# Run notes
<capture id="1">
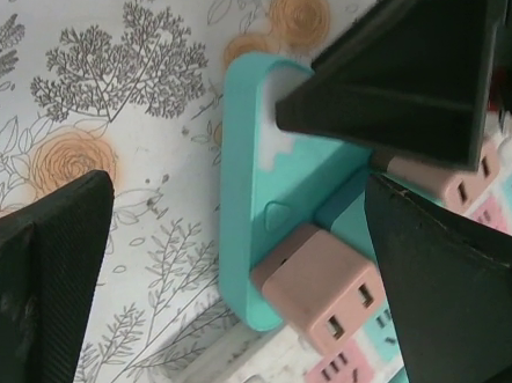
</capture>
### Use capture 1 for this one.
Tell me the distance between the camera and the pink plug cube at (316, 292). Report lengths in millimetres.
184 mm

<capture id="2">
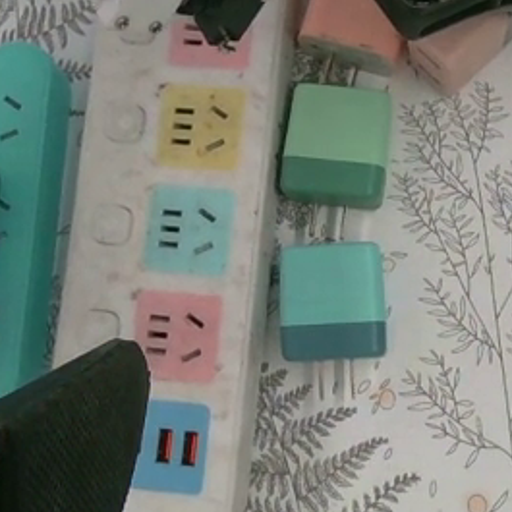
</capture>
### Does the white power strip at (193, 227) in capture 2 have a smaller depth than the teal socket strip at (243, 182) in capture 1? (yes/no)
no

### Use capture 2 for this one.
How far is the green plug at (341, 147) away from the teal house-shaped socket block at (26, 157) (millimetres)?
128 mm

